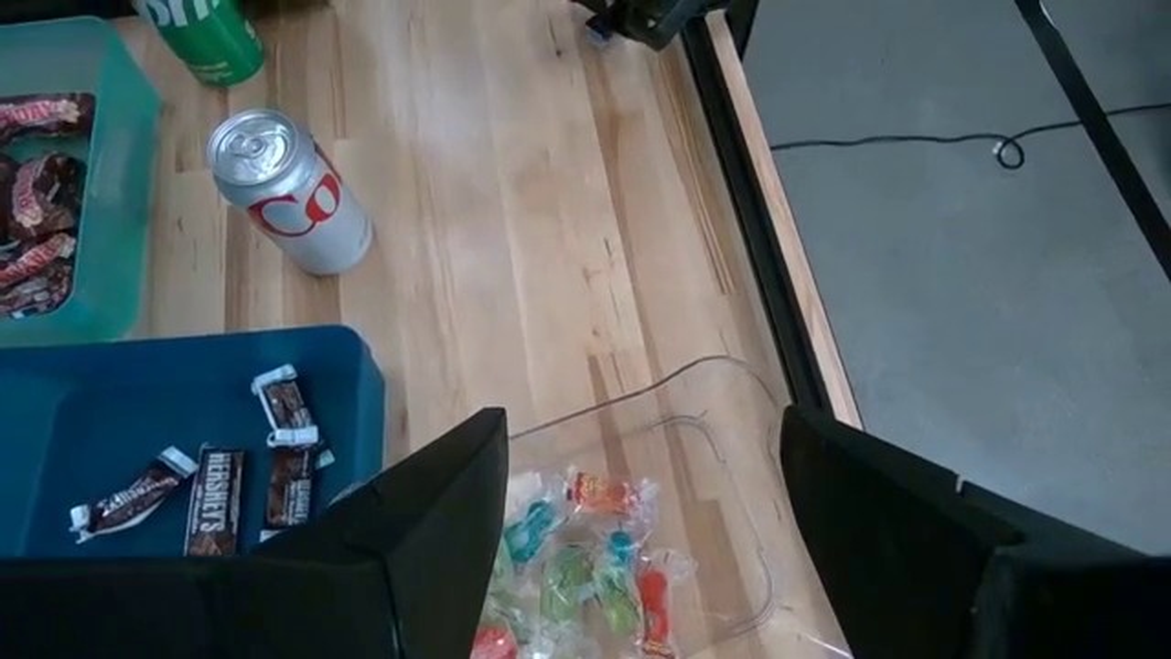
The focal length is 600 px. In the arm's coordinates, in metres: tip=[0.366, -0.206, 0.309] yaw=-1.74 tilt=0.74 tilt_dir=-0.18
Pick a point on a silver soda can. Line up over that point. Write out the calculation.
Silver soda can: at (290, 193)
Where the gripper would land: (608, 529)
Gap right in the image ≈ -0.199 m
Gap up in the image ≈ 0.188 m
Image right, in the arm's axes = (cos(yaw), sin(yaw)) = (cos(-1.74), sin(-1.74)) = (-0.168, -0.986)
Image up, in the arm's axes = (-sin(yaw), cos(yaw)) = (0.986, -0.168)
Move = gap right × image right + gap up × image up = -0.199 × (-0.168, -0.986) + 0.188 × (0.986, -0.168) = (0.219, 0.165) m
Goal = tip + move = (0.366, -0.206) + (0.219, 0.165) = (0.585, -0.041) m
Distance to move = √(0.219² + 0.165²) = 0.274 m
Lined up before moving (within 0.02 m)? 0.274 ≥ 0.02, so no
